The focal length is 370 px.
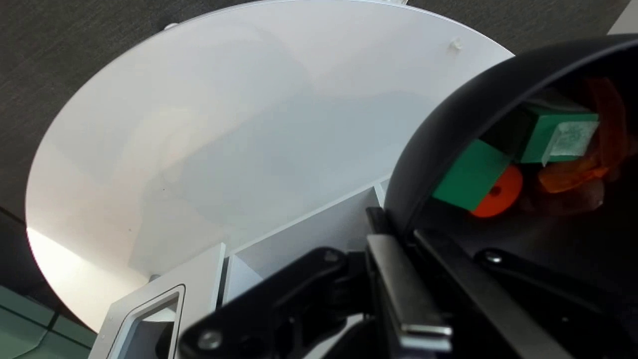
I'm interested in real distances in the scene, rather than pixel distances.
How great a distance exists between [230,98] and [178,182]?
0.552 feet

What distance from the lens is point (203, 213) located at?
60.2 cm

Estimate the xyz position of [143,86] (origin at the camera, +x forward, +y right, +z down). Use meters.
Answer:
(0.463, -0.225, -0.121)

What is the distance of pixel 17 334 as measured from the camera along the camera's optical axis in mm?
1440

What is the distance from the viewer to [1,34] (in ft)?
3.726

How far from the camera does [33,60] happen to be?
1187 millimetres

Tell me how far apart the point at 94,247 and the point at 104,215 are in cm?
8.6

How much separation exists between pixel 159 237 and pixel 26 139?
1115mm

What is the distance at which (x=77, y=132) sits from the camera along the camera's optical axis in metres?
0.498

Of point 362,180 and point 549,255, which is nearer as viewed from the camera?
point 549,255

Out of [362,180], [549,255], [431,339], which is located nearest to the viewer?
[431,339]

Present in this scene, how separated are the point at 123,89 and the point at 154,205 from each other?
0.648 ft

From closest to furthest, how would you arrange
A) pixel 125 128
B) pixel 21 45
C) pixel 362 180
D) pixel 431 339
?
pixel 431 339
pixel 125 128
pixel 362 180
pixel 21 45

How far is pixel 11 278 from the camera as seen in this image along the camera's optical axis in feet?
5.257

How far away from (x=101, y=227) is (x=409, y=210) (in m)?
0.624

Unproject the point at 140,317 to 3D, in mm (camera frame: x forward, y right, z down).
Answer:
(569, -281, 211)

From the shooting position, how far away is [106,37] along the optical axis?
1162 mm

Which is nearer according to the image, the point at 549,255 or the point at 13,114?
the point at 549,255

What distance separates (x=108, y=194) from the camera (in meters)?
0.565

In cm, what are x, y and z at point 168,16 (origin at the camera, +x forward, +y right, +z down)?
(113.2, -47.1, -51.1)

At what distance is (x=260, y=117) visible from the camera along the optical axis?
0.501 metres

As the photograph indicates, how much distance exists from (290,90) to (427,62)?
0.180 m

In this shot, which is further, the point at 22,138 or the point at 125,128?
the point at 22,138
